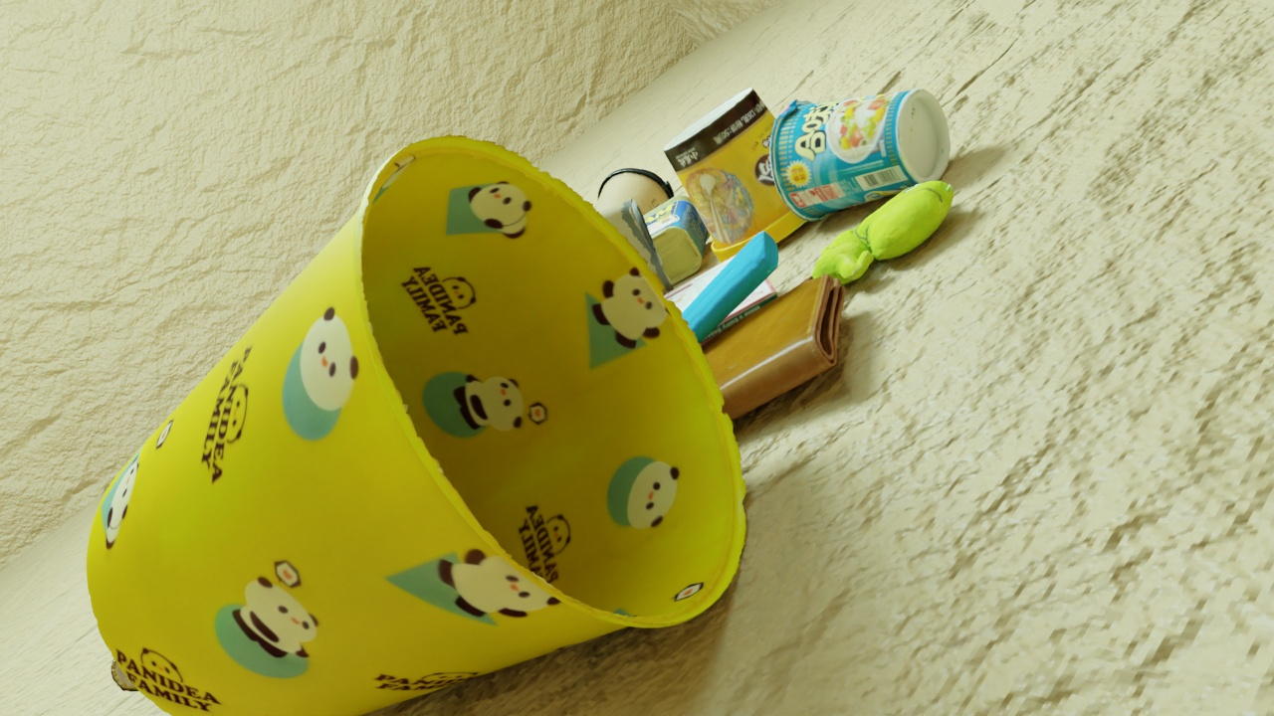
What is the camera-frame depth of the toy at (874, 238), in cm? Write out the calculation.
Edges: (813, 278), (947, 183)
Physical size across the view ≈ 10.9 cm
Size in pixels = √((947 − 813)² + (278 − 183)²) = 164 px
Focal length ≈ 910 px
Distance from the camera = focal length × physical size / size in pixels = 910 × 10.9 / 164 = 60.5 cm
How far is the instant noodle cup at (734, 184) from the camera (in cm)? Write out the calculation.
Edges: (713, 110), (778, 242)
Physical size across the view ≈ 12.9 cm
Size in pixels = √((778 − 713)² + (242 − 110)²) = 147 px
Distance from the camera = focal length × physical size / size in pixels = 910 × 12.9 / 147 = 79.9 cm
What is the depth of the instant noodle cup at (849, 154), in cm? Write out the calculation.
Edges: (770, 163), (950, 146)
Physical size across the view ≈ 14.0 cm
Size in pixels = √((950 − 770)² + (163 − 146)²) = 181 px
Distance from the camera = focal length × physical size / size in pixels = 910 × 14.0 / 181 = 70.4 cm
